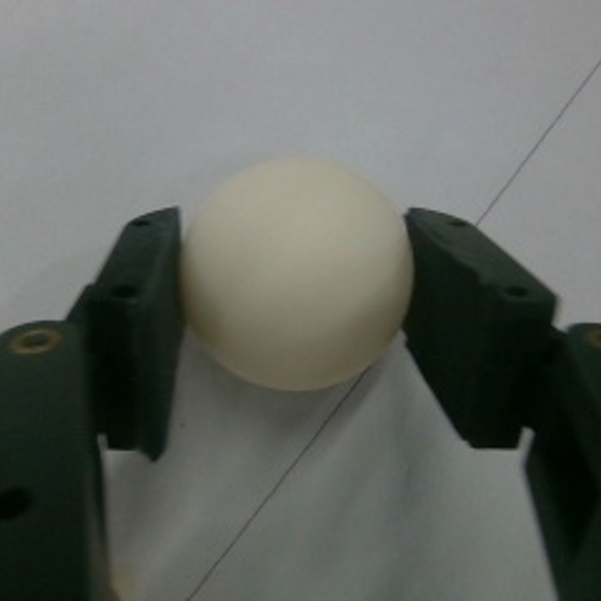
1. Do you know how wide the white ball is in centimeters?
3.7
